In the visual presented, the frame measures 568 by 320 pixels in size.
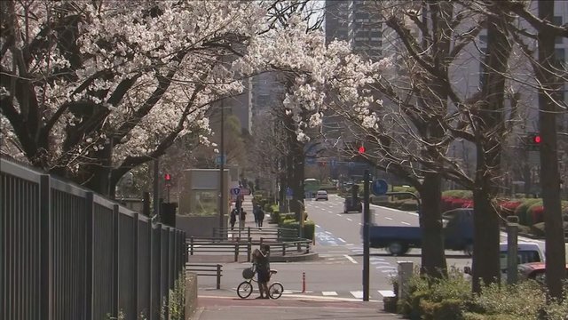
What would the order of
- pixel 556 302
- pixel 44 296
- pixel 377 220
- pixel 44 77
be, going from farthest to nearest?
1. pixel 377 220
2. pixel 556 302
3. pixel 44 77
4. pixel 44 296

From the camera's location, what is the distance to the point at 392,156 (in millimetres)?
16109

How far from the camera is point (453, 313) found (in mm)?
14828

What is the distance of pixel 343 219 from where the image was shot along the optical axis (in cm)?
7638

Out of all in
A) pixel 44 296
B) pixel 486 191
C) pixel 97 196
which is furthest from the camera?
pixel 486 191

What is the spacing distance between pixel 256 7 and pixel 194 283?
9.82m

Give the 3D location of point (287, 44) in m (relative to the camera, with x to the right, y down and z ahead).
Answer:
(0.06, -1.67, 12.48)

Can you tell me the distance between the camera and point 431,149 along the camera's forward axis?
14766mm

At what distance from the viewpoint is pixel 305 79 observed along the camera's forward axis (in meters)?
13.2

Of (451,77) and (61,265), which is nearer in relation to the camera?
(61,265)

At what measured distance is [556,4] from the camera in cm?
2936

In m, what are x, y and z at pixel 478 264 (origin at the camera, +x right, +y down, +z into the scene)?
(3.37, 1.81, 14.96)

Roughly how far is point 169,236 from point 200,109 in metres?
3.32

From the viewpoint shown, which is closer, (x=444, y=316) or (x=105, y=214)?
(x=105, y=214)

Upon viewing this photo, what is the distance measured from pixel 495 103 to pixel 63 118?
277 inches

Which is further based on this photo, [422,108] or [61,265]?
[422,108]

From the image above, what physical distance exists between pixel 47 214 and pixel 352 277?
29257 mm

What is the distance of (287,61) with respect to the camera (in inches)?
489

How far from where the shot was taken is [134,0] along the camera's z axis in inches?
407

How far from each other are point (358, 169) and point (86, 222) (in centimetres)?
5660

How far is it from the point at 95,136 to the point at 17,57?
3720 mm

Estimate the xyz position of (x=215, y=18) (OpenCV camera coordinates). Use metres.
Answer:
(-0.86, -1.77, 10.82)

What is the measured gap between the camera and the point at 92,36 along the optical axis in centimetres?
1036
